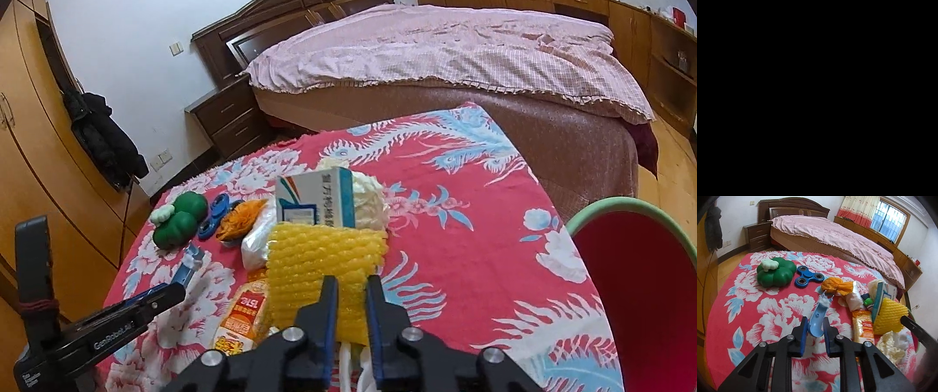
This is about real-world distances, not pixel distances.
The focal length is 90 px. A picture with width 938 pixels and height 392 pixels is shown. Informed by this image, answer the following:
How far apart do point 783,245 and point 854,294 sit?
1.293 meters

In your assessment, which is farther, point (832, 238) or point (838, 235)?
point (838, 235)

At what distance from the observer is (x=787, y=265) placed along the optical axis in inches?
7.65

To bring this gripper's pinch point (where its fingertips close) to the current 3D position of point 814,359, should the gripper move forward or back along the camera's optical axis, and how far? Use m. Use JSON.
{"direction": "back", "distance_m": 0.018}

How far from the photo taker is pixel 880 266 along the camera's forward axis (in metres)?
0.601

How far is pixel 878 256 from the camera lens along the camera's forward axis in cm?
71.1

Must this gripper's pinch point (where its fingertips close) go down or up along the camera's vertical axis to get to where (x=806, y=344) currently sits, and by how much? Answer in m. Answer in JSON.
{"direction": "down", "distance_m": 0.038}

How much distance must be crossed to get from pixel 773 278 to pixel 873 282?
8.72 inches

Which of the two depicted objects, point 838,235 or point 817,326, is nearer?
point 817,326

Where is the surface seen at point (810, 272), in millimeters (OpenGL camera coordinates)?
(-13, 55, -216)

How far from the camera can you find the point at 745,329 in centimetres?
11.1

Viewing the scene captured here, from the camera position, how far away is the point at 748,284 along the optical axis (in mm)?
168

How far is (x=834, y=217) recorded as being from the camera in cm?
235.2

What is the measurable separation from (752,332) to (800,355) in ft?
0.336

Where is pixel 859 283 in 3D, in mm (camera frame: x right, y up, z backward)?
(131, 38, -256)

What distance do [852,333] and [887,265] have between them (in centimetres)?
77.3

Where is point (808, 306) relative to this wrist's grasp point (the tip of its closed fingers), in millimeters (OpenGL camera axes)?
(-15, 16, -39)

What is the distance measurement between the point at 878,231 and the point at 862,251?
291.6cm

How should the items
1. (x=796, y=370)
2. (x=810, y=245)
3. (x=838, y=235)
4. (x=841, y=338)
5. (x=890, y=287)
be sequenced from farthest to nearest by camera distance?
(x=838, y=235)
(x=810, y=245)
(x=890, y=287)
(x=796, y=370)
(x=841, y=338)

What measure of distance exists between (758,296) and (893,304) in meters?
0.269

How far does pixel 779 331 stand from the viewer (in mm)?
128

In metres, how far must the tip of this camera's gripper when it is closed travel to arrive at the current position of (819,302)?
0.025

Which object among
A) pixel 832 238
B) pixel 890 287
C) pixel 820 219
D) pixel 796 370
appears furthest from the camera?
pixel 820 219

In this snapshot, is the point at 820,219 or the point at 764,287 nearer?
the point at 764,287

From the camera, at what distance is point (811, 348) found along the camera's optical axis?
0.123 m

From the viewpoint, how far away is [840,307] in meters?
0.182

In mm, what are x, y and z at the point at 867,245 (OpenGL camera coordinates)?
(679, 664, -974)
